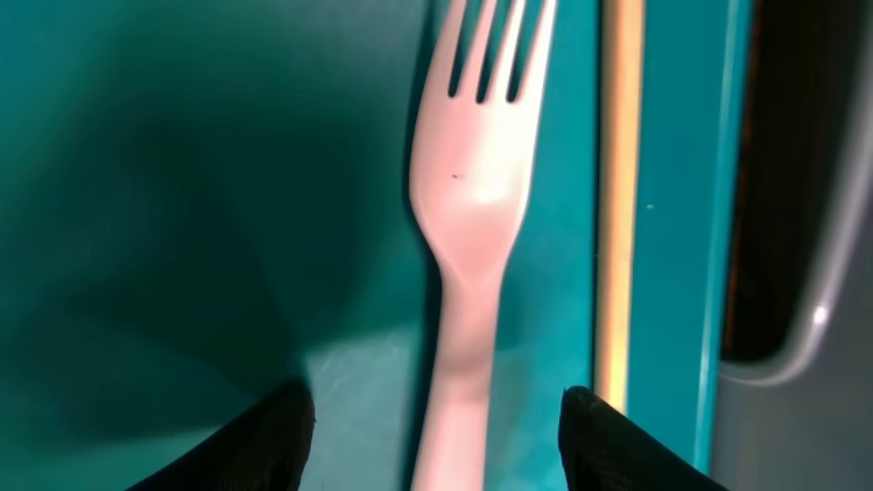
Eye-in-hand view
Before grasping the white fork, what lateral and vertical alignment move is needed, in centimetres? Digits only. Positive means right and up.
0.8, 5.3

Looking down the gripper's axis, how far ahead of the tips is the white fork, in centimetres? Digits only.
1.5

